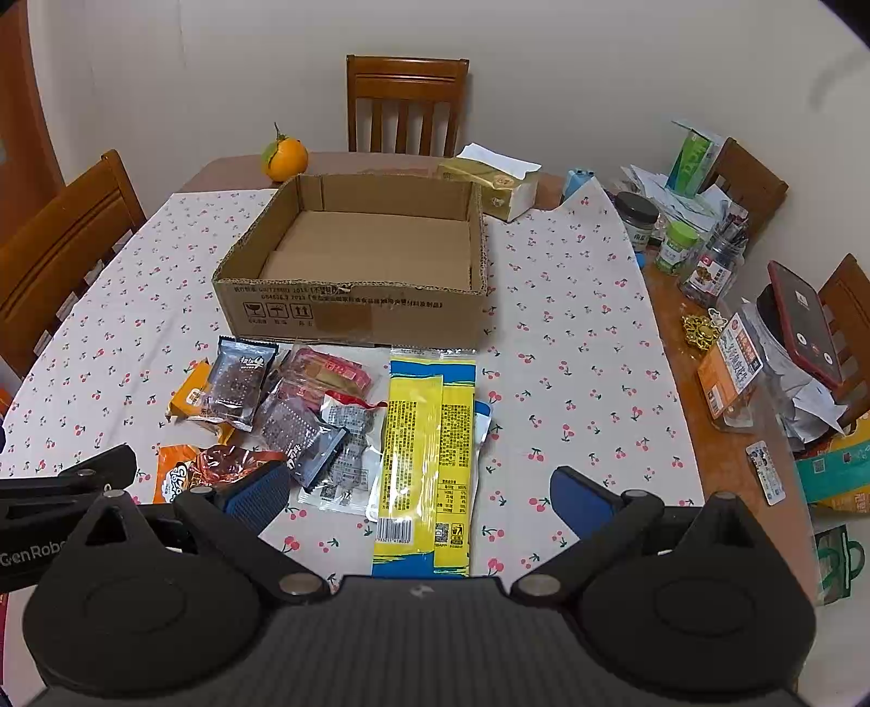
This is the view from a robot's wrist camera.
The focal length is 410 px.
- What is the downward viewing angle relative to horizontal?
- Around 49 degrees
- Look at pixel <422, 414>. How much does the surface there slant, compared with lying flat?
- Around 13 degrees
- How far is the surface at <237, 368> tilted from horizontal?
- Around 2 degrees
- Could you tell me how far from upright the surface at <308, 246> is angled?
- Around 86 degrees
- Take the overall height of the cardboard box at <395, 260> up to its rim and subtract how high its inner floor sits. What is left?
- Around 7 cm
